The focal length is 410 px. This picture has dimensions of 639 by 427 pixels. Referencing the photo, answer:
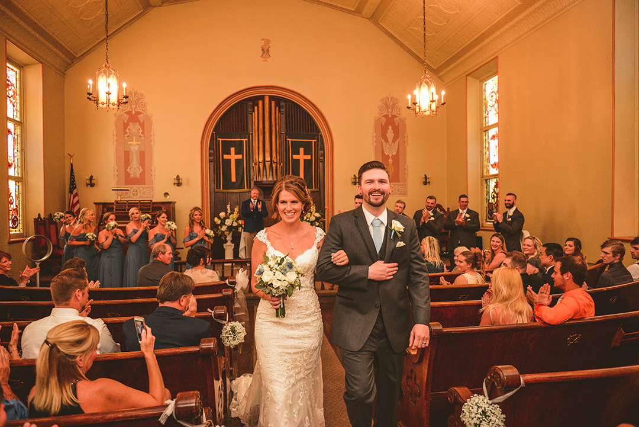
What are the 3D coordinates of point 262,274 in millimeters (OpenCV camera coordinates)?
(-348, 375, 2547)

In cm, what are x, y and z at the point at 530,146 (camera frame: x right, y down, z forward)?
(390, -124, 766)

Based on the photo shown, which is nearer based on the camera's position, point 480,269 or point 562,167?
point 480,269

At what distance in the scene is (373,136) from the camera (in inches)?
420

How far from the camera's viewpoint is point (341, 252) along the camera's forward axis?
2275 mm

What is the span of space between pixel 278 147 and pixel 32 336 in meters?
8.38

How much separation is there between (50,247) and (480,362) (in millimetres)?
6023

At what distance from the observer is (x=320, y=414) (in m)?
3.01

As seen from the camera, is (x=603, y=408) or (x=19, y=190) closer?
(x=603, y=408)

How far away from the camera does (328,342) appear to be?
5234mm

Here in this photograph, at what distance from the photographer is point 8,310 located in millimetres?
3645

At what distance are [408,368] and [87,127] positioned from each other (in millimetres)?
9447

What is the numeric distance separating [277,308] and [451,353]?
3.85ft

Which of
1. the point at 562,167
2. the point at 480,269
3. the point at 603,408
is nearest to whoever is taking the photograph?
the point at 603,408

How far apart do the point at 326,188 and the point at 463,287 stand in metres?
6.93

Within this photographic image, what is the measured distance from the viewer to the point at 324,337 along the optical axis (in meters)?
5.47

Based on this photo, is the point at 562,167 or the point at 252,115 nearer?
the point at 562,167

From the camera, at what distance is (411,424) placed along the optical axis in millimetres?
2953

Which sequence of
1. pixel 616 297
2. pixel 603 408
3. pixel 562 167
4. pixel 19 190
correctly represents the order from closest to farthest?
pixel 603 408, pixel 616 297, pixel 562 167, pixel 19 190

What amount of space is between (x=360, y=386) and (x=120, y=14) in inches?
391

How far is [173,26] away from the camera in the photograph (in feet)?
32.4

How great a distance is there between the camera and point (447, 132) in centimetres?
1092

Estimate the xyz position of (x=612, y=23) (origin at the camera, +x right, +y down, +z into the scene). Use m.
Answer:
(4.08, -2.64, 5.76)
